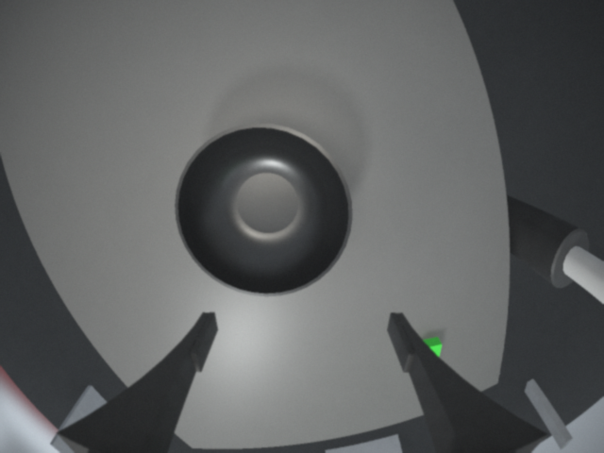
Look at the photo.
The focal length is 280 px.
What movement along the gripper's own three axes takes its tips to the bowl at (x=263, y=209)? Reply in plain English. Roughly 3.6 centimetres to the left, 0.5 centimetres up and 16.1 centimetres forward.
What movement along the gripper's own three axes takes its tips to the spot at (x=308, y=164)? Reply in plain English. Roughly 0.4 centimetres to the right, 4.8 centimetres up and 14.6 centimetres forward.
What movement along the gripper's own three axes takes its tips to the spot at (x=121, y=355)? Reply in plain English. Roughly 28.5 centimetres to the left, 22.8 centimetres down and 17.4 centimetres forward.
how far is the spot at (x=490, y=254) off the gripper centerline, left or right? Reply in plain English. 21.9 centimetres to the right or so.
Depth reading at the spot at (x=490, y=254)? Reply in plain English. Maybe 27.5 centimetres.
